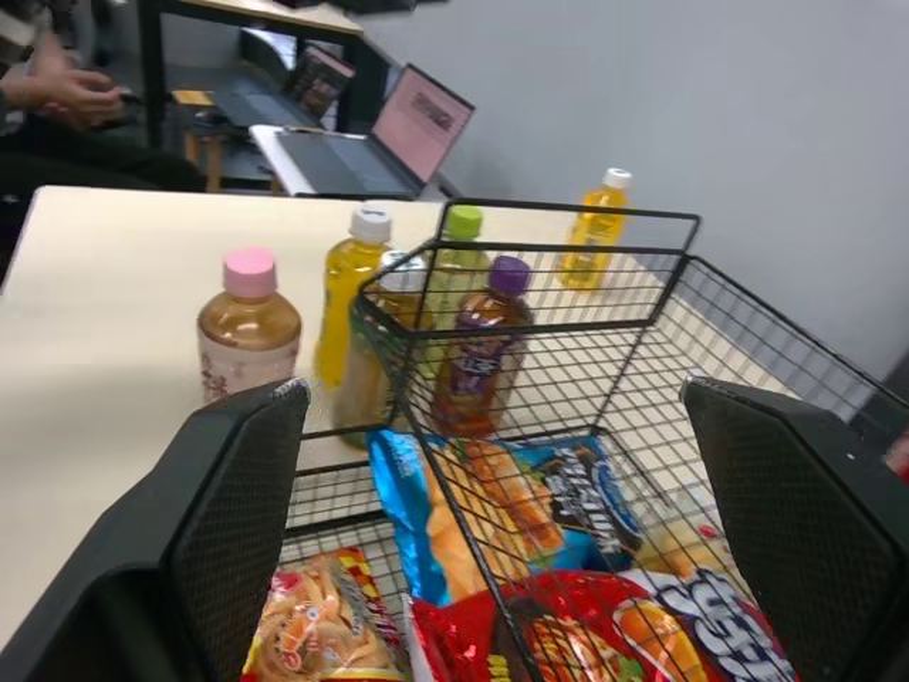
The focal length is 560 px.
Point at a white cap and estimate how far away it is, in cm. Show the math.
Pixel: (371, 223)
Edge pixels: (352, 218), (391, 227)
Size in pixels = √((391 − 352)² + (227 − 218)²) = 40 px
Actual size ≈ 2.8 cm
Distance from the camera = focal length × actual size ÷ size in pixels = 560 × 2.8 ÷ 40 = 39.2 cm
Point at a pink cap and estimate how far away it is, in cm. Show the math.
Pixel: (250, 277)
Edge pixels: (223, 272), (274, 272)
Size in pixels = 274 − 223 = 51 px
Actual size ≈ 2.8 cm
Distance from the camera = focal length × actual size ÷ size in pixels = 560 × 2.8 ÷ 51 = 30.7 cm
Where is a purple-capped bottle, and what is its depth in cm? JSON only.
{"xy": [477, 372], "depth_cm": 38.3}
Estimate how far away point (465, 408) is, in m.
0.394
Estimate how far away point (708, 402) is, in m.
0.094
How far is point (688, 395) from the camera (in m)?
0.100
